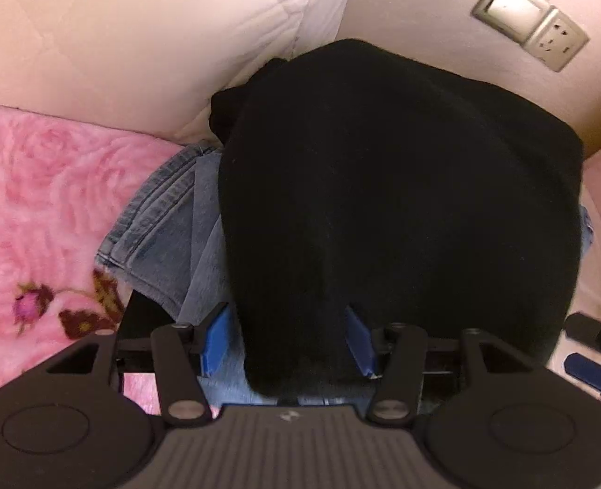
From the camera, how far is pixel (267, 115), in inches? Format: JSON
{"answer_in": 9.9}
From the camera, how far is pixel (508, 378), in inches? Format: JSON
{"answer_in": 2.5}
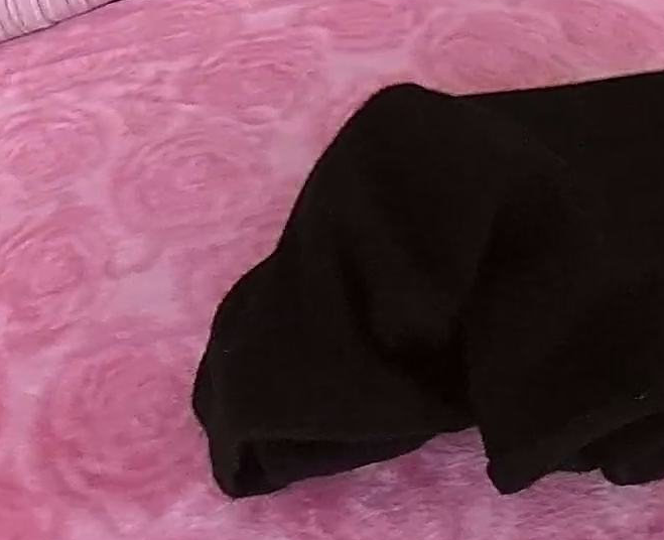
From the camera, how far is pixel (142, 530), in inches? Format: JSON
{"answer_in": 13.8}
From the camera, how far is pixel (466, 221), in inches? Format: JSON
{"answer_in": 12.8}
